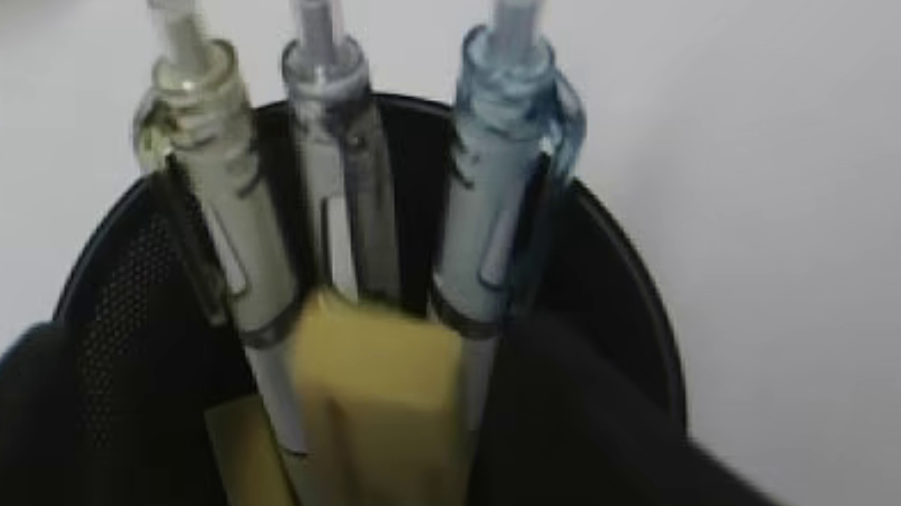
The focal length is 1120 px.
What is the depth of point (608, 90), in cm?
24.0
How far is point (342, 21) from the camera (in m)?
0.26
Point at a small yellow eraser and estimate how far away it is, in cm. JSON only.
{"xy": [374, 372], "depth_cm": 14.8}
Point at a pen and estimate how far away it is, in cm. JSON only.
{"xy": [516, 108], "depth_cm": 11.3}
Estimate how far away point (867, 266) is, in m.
0.23
